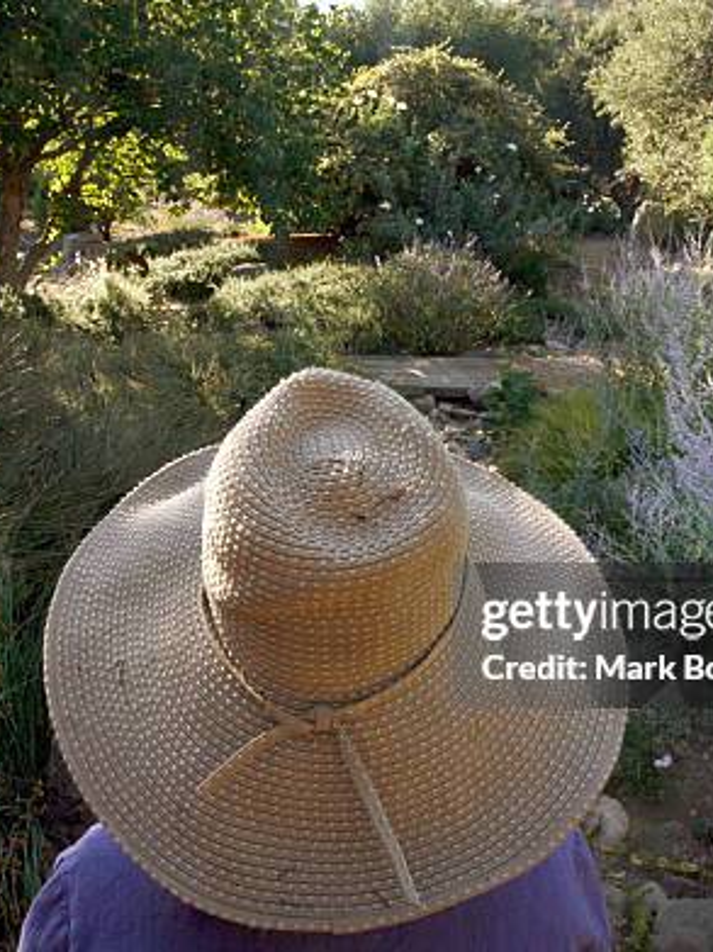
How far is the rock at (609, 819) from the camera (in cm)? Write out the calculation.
Opposite edges: (606, 795), (606, 850)
Physical size ≈ 14.9 cm
Apparent size = 850 − 795 = 55 px
Focal length ≈ 930 px
Distance from the camera = focal length × physical size ÷ apparent size = 930 × 14.9 ÷ 55 = 251.9 cm
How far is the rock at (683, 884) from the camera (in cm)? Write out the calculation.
Opposite edges: (662, 884), (703, 886)
Physical size ≈ 10.5 cm
Apparent size = √((703 − 662)² + (886 − 884)²) = 41 px
Distance from the camera = focal length × physical size ÷ apparent size = 930 × 10.5 ÷ 41 = 238.2 cm
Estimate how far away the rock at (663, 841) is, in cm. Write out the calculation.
Opposite edges: (629, 838), (692, 838)
Physical size ≈ 17.3 cm
Apparent size = 692 − 629 = 63 px
Distance from the camera = focal length × physical size ÷ apparent size = 930 × 17.3 ÷ 63 = 255.4 cm
